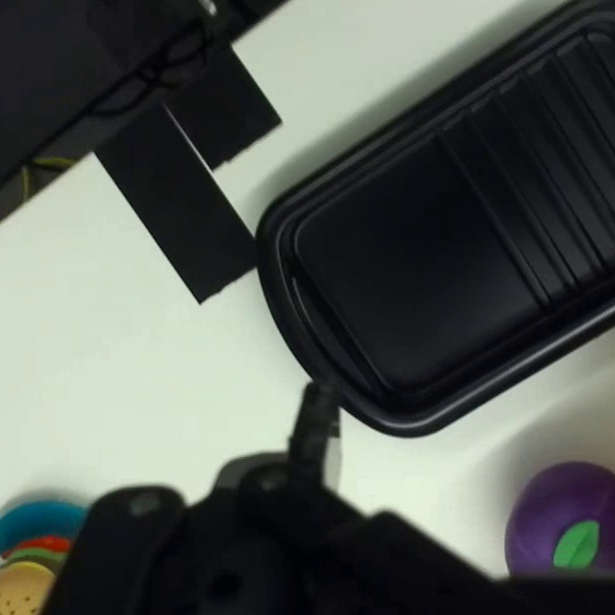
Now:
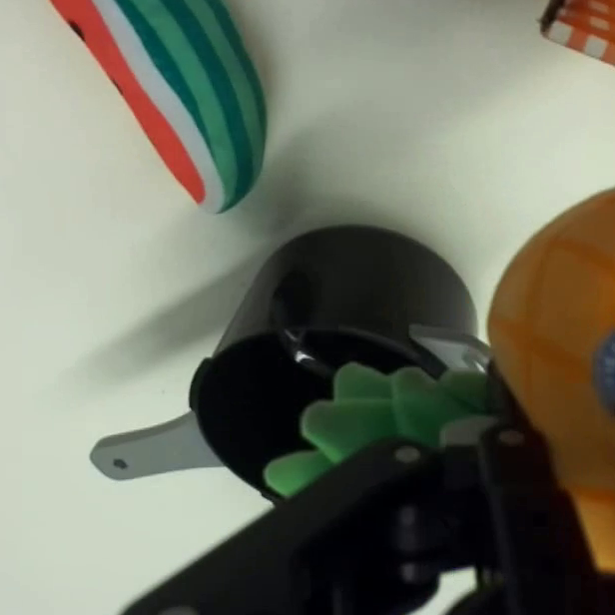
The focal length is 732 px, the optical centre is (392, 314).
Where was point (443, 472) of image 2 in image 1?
on the gripper
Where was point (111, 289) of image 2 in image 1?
out of view
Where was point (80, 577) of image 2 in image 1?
out of view
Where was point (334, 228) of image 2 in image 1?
out of view
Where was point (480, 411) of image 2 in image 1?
on the gripper
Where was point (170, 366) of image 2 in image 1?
out of view
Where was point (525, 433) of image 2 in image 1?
on the gripper
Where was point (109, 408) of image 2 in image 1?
out of view
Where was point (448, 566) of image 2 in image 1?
on the gripper
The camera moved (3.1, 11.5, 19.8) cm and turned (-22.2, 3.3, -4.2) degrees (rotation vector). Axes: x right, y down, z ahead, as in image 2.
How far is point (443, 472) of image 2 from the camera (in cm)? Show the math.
Same point in image 1: it moves with the camera, so can't triangulate
Estimated depth ~ 12.3 cm
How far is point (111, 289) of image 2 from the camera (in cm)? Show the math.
Same point in image 1: out of view, so can't triangulate
Estimated depth ~ 37.1 cm
